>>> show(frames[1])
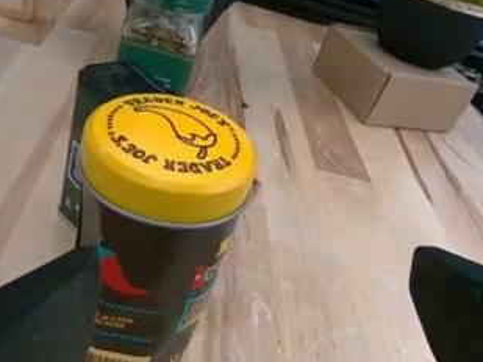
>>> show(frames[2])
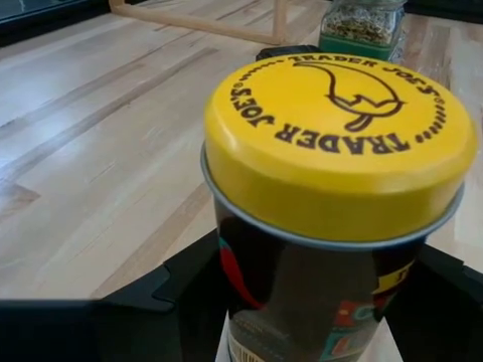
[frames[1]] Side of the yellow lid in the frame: left.
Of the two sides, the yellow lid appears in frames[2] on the right.
